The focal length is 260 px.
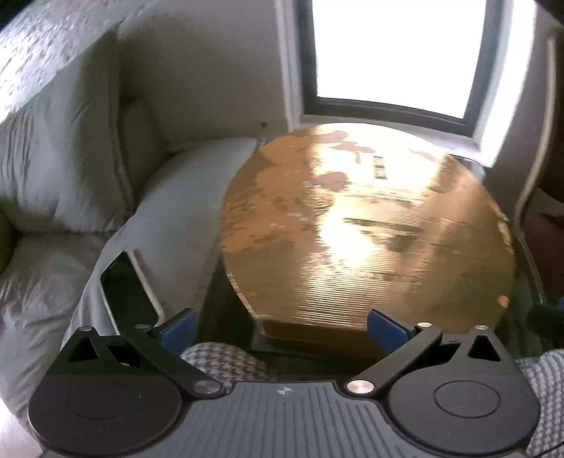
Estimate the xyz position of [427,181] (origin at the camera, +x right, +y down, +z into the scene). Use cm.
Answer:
(16.9, -7.8, 27.5)

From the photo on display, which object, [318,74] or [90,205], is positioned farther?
[318,74]

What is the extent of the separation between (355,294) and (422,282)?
64 mm

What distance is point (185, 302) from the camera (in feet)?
1.059

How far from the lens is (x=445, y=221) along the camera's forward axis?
0.794 feet

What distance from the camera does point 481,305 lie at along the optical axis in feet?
0.627

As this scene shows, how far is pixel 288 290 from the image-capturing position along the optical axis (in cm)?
22.1

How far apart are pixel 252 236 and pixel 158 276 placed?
0.579ft

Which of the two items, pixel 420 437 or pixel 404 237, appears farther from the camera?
pixel 404 237

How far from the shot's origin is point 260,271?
0.234 metres

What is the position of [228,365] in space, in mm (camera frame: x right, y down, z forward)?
(-63, 128, 257)

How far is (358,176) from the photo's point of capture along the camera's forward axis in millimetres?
283

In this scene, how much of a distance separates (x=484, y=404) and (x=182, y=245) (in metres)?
0.382

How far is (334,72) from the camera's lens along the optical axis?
51.8cm

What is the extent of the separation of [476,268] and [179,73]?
63.4cm

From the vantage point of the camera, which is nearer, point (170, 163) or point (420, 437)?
point (420, 437)

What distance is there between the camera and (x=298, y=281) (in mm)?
224
